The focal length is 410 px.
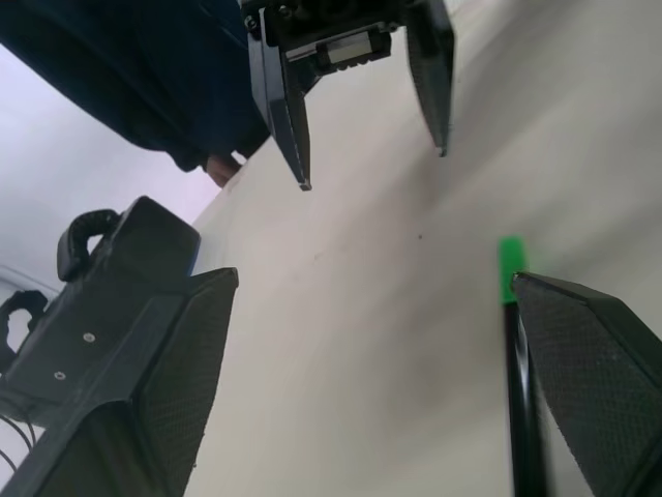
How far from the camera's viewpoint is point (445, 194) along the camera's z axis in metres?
0.233

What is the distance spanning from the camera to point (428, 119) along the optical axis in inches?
7.12

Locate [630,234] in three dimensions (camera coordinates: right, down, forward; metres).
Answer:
(0.105, -0.006, 0.143)

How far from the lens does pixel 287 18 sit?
0.168 meters

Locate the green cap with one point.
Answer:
(509, 267)

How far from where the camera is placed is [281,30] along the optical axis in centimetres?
17.0

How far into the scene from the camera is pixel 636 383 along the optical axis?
6.0 cm

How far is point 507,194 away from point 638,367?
0.484ft

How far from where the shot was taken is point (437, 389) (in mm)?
166

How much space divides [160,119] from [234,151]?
158mm

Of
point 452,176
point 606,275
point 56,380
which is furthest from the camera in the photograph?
point 56,380

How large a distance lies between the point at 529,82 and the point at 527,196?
0.285 feet

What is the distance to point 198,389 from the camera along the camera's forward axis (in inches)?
2.92

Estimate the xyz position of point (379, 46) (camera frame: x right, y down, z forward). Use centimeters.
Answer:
(2.0, -8.9, 17.6)

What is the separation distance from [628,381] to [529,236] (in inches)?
4.75

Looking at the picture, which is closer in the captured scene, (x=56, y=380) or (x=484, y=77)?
(x=484, y=77)

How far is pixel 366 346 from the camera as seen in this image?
21.3 centimetres

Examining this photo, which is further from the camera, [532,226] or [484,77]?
[484,77]
